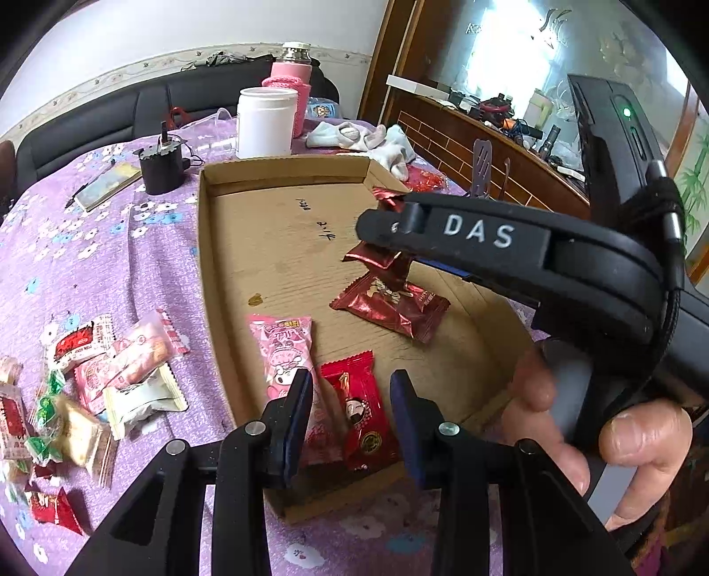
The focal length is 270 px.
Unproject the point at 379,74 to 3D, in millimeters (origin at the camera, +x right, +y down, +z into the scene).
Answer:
(168, -1306, 1114)

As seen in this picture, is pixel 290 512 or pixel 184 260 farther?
pixel 184 260

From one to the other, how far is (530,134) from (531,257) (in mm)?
1070

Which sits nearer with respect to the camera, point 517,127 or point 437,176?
point 437,176

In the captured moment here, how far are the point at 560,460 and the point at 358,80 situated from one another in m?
1.924

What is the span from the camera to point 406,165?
39.0 cm

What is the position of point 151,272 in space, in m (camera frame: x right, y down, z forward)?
(-0.166, -0.028, 0.182)

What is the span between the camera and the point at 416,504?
12.8cm

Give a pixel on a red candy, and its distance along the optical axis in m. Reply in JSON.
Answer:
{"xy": [361, 421], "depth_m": 0.138}

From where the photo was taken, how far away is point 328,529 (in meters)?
0.111

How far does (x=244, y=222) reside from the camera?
0.238 m

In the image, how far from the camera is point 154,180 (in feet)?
0.792

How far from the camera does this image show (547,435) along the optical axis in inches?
2.93

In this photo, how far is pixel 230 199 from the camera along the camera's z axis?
25.5 centimetres

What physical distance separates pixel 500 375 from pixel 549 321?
137 millimetres

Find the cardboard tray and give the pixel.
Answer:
(208, 266)

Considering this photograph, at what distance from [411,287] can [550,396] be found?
13.6cm

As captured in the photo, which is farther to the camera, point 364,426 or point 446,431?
point 364,426

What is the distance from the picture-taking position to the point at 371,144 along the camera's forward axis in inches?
14.88
